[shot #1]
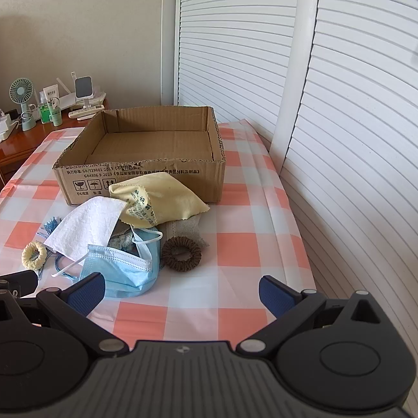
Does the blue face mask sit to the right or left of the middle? Left.
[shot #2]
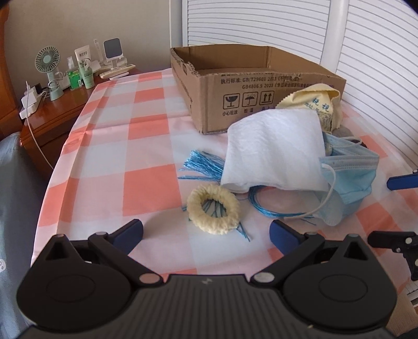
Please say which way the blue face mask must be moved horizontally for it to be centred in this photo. Left.
